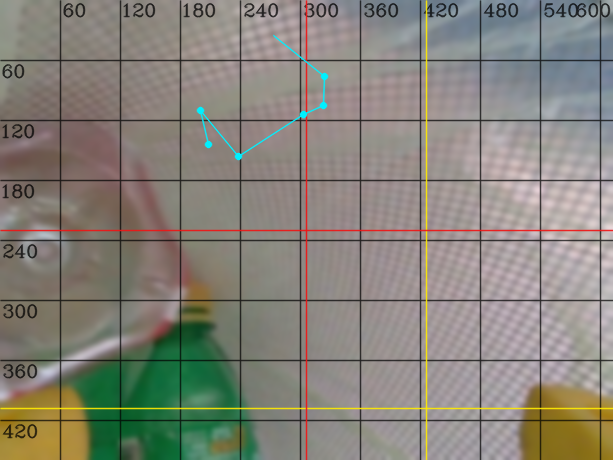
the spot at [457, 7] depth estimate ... 99 millimetres
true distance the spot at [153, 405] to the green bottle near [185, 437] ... 18 millimetres
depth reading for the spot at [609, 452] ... 72 millimetres
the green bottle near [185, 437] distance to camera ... 222 millimetres
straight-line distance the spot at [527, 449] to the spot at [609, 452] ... 26 millimetres
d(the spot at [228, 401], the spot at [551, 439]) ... 169 millimetres
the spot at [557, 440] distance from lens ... 85 millimetres
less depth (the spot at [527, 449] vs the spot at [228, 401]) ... The spot at [527, 449]
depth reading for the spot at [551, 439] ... 86 millimetres
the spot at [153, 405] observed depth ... 225 millimetres
